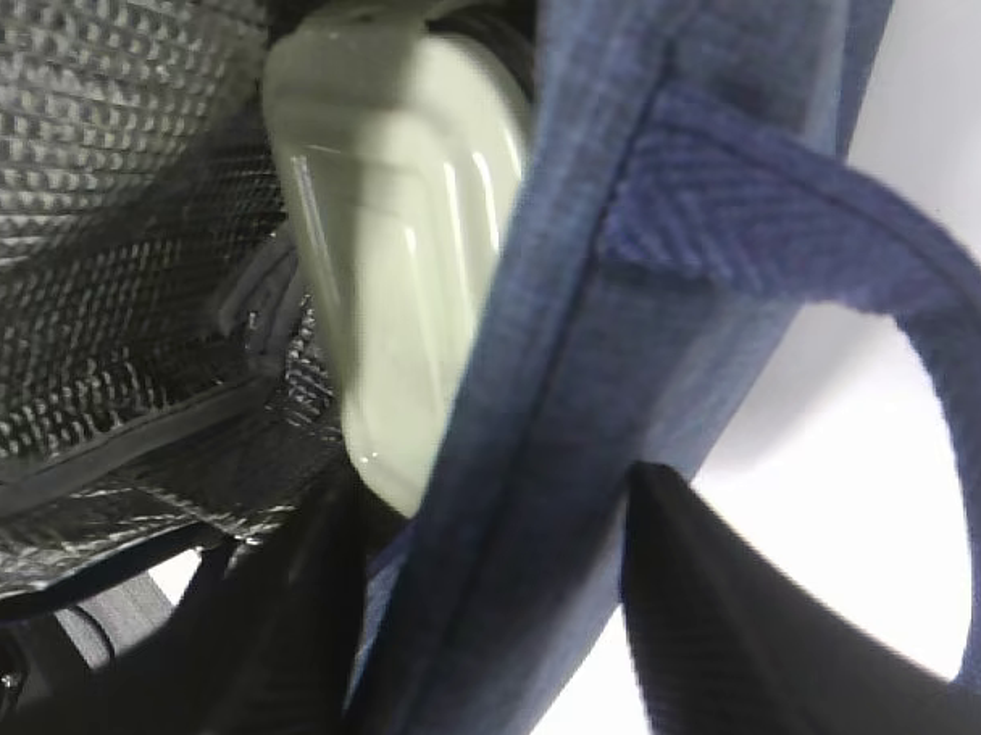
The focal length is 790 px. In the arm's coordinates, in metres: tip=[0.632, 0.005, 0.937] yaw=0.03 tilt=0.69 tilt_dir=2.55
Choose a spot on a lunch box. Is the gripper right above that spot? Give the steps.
Lunch box: pixel (400, 242)
Spot straight below the gripper: (746, 421)
Error right in the image: about -0.042 m
Error up in the image: about 0.047 m
Image right, in the arm's axes = (cos(yaw), sin(yaw)) = (cos(0.03), sin(0.03)) = (1.000, 0.030)
Image up, in the arm's axes = (-sin(yaw), cos(yaw)) = (-0.030, 1.000)
Move = error right * image right + error up * image up = -0.042 * (1.000, 0.030) + 0.047 * (-0.030, 1.000) = (-0.043, 0.046) m
New position = tip + move = (0.632, 0.005) + (-0.043, 0.046) = (0.589, 0.051) m
Distance to move = sqrt((-0.043)^2 + 0.046^2) = 0.063 m
Lined up (within 0.02 m)? 0.063 >= 0.02, so no
